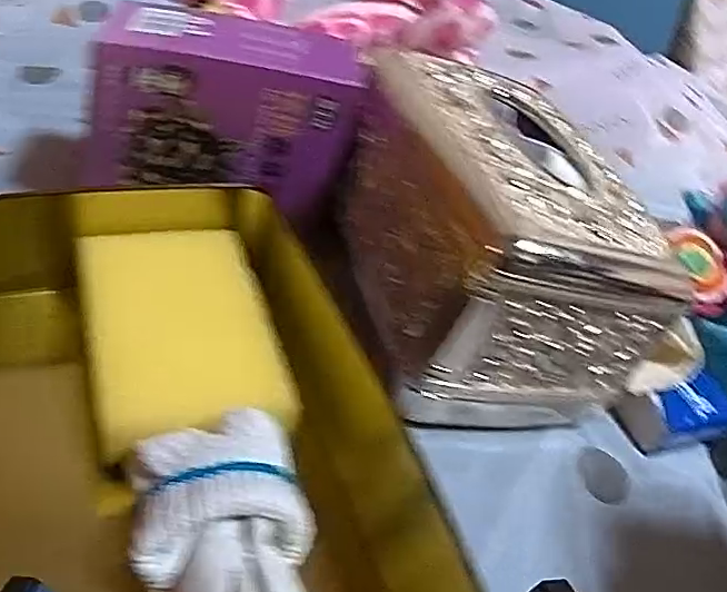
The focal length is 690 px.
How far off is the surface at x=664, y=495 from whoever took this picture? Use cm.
30.5
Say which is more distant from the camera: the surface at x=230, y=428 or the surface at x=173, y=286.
surface at x=173, y=286
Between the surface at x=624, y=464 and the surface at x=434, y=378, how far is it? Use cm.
12.3
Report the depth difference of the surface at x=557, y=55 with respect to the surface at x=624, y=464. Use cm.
41.4
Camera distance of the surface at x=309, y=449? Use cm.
25.3
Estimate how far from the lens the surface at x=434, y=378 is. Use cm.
26.2
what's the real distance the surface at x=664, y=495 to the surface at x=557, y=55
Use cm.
56.5
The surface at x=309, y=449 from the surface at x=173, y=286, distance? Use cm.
8.2
